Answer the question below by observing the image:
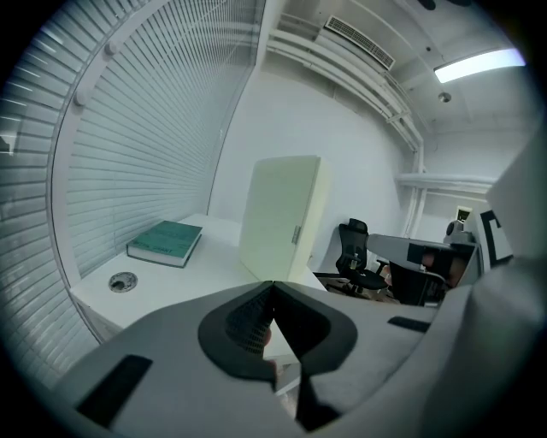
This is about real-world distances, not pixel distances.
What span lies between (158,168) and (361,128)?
8.001 feet

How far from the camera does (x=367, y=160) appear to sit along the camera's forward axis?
1.639 meters

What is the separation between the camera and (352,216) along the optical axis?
1.771m

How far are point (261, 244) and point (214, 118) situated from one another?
88.7cm

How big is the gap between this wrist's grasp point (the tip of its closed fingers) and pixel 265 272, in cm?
21.9

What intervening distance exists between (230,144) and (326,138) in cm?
120.5

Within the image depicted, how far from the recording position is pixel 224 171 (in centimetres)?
118.2

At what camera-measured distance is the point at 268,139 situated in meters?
1.304

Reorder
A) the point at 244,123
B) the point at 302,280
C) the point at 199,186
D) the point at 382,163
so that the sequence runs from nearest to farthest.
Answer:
the point at 302,280
the point at 199,186
the point at 244,123
the point at 382,163

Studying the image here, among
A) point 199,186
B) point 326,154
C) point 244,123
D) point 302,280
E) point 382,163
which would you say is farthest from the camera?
point 382,163

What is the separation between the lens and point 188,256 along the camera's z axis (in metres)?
0.343

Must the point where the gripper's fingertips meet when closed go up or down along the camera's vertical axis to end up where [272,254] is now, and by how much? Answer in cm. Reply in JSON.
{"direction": "down", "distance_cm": 2.9}

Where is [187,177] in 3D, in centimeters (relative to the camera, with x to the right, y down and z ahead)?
(-45.9, -22.5, 60.6)

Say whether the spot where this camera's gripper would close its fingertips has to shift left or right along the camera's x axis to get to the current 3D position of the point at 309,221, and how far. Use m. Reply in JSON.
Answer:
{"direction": "right", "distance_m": 0.065}

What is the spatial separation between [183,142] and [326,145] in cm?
161.1

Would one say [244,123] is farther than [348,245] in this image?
No

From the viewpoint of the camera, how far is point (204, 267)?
321 millimetres

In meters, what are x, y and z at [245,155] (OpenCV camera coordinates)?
(-0.278, -0.659, 1.234)

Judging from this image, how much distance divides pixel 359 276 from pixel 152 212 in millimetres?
1787

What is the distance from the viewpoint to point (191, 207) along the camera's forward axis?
0.749 m

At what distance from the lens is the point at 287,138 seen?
1345 mm

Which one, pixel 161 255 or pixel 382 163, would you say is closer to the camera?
pixel 161 255

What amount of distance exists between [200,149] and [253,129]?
83.2 cm

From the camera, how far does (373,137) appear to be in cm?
159.1

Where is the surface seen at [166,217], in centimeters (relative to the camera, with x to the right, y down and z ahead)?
(-47.3, -0.7, 47.9)

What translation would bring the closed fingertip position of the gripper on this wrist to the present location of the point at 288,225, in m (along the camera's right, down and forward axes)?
(0.024, -0.041, 0.152)
